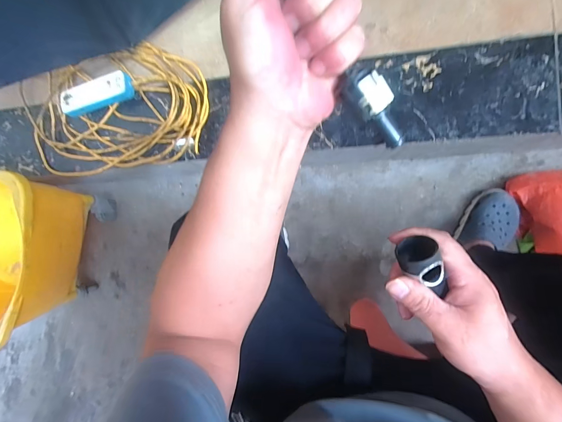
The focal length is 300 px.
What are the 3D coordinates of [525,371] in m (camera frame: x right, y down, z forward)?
(0.190, 0.125, 0.236)

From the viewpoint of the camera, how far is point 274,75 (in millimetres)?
183

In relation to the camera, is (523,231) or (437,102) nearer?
(437,102)

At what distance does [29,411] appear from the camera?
1.09 m

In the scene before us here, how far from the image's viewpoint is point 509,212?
0.71 m

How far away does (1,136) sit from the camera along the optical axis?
3.105ft

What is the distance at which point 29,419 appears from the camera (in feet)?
3.60

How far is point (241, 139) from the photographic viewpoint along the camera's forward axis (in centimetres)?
20.6

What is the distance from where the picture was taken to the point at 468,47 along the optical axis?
0.66 metres

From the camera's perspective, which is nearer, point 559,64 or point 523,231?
point 559,64

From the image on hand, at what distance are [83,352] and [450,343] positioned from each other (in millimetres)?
1210

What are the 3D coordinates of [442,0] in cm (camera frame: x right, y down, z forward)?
(35.6, -46.4, 66.9)

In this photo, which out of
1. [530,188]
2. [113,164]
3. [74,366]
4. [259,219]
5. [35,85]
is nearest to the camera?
[259,219]

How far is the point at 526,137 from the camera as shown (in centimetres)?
62.3

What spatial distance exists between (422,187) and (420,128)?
20.1 cm

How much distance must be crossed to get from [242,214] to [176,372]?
134 mm

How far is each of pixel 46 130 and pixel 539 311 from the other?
1.24 m

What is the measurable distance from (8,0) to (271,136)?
69.0 centimetres

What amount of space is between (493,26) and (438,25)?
11.1cm

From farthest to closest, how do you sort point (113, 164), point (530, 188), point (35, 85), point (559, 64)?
1. point (35, 85)
2. point (113, 164)
3. point (530, 188)
4. point (559, 64)

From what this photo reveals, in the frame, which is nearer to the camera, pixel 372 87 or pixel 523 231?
pixel 372 87

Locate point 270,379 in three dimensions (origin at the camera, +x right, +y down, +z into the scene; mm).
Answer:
(-13, 202, 364)

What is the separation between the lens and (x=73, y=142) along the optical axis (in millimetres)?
840
